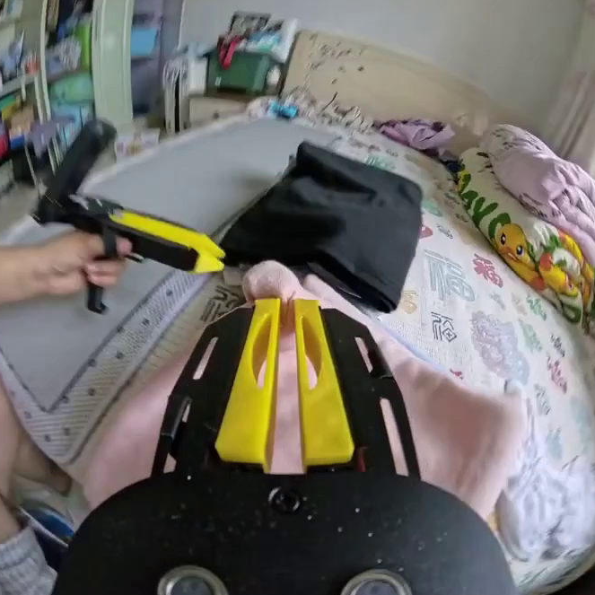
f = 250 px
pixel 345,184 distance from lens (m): 0.511
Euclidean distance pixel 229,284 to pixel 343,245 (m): 0.235
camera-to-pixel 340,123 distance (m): 1.614
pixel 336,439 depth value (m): 0.061
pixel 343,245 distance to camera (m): 0.345
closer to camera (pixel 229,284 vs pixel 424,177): pixel 229,284
